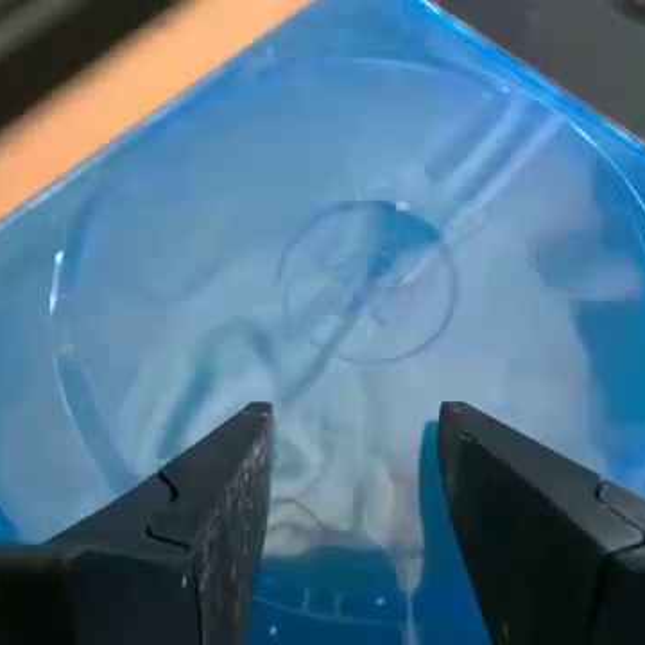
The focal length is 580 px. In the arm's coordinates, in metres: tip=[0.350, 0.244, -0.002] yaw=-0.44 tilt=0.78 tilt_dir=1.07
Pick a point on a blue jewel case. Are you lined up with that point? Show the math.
Blue jewel case: at (371, 305)
Spot straight below the gripper: (331, 445)
Error right in the picture ≈ 0.010 m
Error up in the picture ≈ 0.031 m
Picture right, in the arm's axes = (cos(yaw), sin(yaw)) = (cos(-0.44), sin(-0.44)) = (0.905, -0.426)
Picture up, in the arm's axes = (-sin(yaw), cos(yaw)) = (0.426, 0.905)
Move = error right * picture right + error up * picture up = 0.010 * (0.905, -0.426) + 0.031 * (0.426, 0.905) = (0.022, 0.024) m
Target = tip + move = (0.350, 0.244) + (0.022, 0.024) = (0.372, 0.268) m
Distance to move = sqrt(0.022^2 + 0.024^2) = 0.033 m
Lined up (within 0.02 m)? 0.033 >= 0.02, so no
